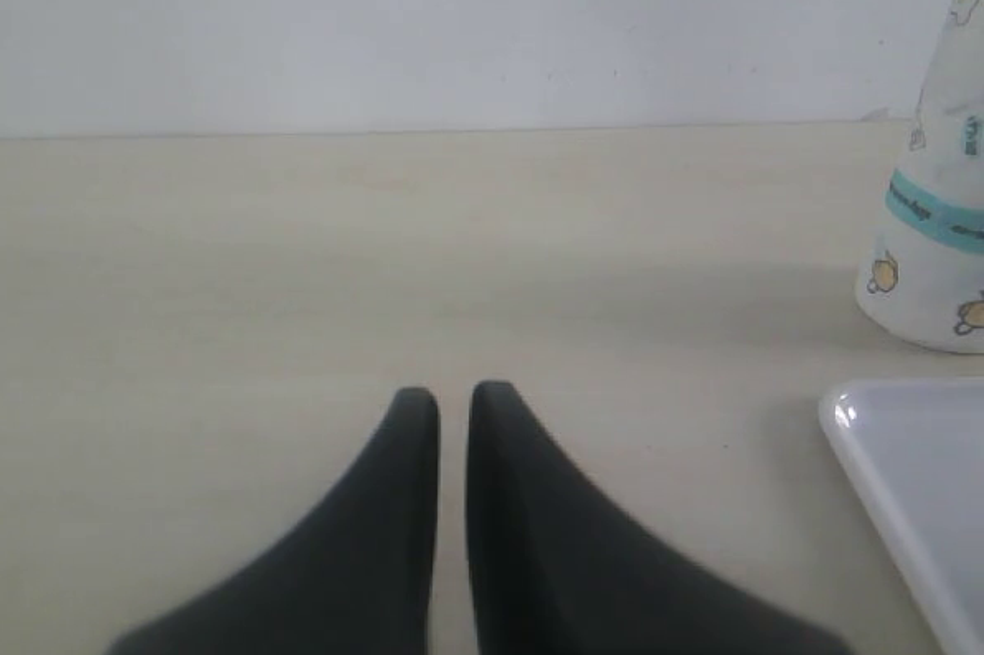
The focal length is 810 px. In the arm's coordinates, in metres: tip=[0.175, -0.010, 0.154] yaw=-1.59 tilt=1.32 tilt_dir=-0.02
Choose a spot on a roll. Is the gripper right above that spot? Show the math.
Roll: pixel (933, 236)
Where the gripper would land: below the image
Gap right in the image: about 0.233 m
Gap up in the image: about 0.259 m
Image right, in the arm's axes = (cos(yaw), sin(yaw)) = (cos(-1.59), sin(-1.59)) = (-0.019, -1.000)
Image up, in the arm's axes = (-sin(yaw), cos(yaw)) = (1.000, -0.019)
Move = gap right * image right + gap up * image up = 0.233 * (-0.019, -1.000) + 0.259 * (1.000, -0.019) = (0.255, -0.238) m
Goal = tip + move = (0.175, -0.010) + (0.255, -0.238) = (0.430, -0.248) m
Distance to move = sqrt(0.255^2 + (-0.238)^2) = 0.349 m
Lined up (within 0.02 m)? 0.349 >= 0.02, so no
